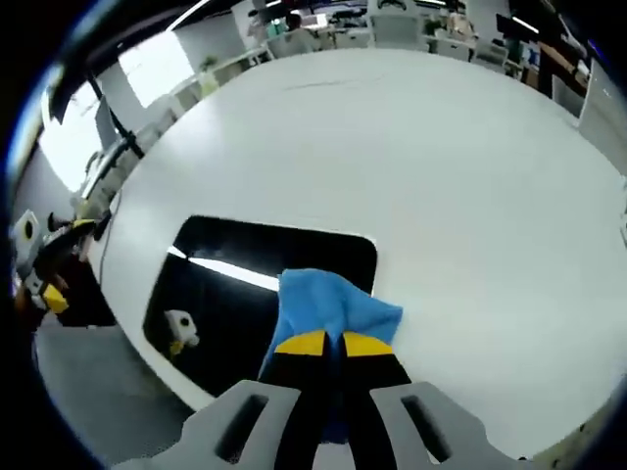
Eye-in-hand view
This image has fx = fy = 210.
pixel [279, 335] camera range (mm) ... 117
pixel [147, 206] observed depth (mm) ... 278
less depth (pixel [429, 166] vs pixel [472, 358]) ... pixel [472, 358]
closest to lens, pixel [230, 212] or pixel [382, 288] ... pixel [382, 288]
